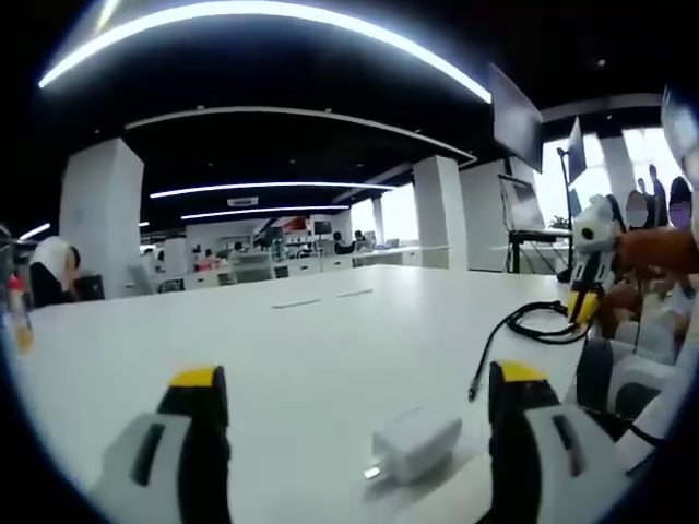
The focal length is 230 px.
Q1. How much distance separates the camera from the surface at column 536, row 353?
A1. around 7.6 inches

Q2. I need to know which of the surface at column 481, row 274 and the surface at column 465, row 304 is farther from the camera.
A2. the surface at column 481, row 274

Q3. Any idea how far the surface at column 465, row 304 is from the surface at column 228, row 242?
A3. around 239.1 inches

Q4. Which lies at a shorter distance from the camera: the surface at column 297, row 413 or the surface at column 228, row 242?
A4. the surface at column 297, row 413

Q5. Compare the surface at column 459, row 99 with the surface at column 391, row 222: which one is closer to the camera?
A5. the surface at column 459, row 99

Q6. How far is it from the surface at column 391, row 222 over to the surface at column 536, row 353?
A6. around 241.3 inches

